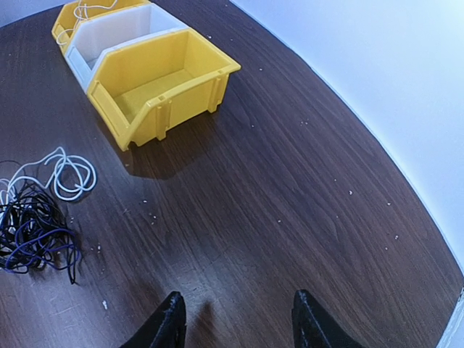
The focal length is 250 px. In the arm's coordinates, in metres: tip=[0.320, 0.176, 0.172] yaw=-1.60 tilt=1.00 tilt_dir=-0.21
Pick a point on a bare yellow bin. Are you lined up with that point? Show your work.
Bare yellow bin: at (154, 83)
Going straight down, the gripper lands at: (198, 307)
Gap right in the picture: about -0.093 m
Gap up in the picture: about 0.307 m
Picture right, in the arm's axes = (cos(yaw), sin(yaw)) = (cos(-1.60), sin(-1.60)) = (-0.029, -1.000)
Picture up, in the arm's axes = (-sin(yaw), cos(yaw)) = (1.000, -0.029)
Move = gap right * picture right + gap up * picture up = -0.093 * (-0.029, -1.000) + 0.307 * (1.000, -0.029) = (0.310, 0.084) m
Target = tip + move = (0.320, 0.176) + (0.310, 0.084) = (0.630, 0.260) m
Distance to move = sqrt(0.310^2 + 0.084^2) = 0.321 m
Lined up (within 0.02 m)? 0.321 >= 0.02, so no
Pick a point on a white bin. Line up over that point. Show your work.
White bin: at (100, 35)
Going straight down, the gripper lands at: (198, 307)
Gap right in the picture: about -0.208 m
Gap up in the picture: about 0.374 m
Picture right, in the arm's axes = (cos(yaw), sin(yaw)) = (cos(-1.60), sin(-1.60)) = (-0.029, -1.000)
Picture up, in the arm's axes = (-sin(yaw), cos(yaw)) = (1.000, -0.029)
Move = gap right * picture right + gap up * picture up = -0.208 * (-0.029, -1.000) + 0.374 * (1.000, -0.029) = (0.380, 0.197) m
Target = tip + move = (0.320, 0.176) + (0.380, 0.197) = (0.700, 0.373) m
Distance to move = sqrt(0.380^2 + 0.197^2) = 0.428 m
Lined up before the move (within 0.02 m)? 0.428 >= 0.02, so no
